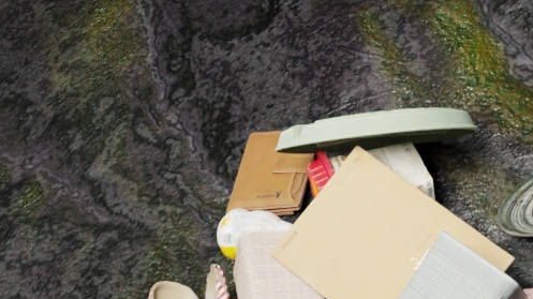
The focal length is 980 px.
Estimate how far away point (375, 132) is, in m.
1.101
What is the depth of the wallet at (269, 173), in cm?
124.2
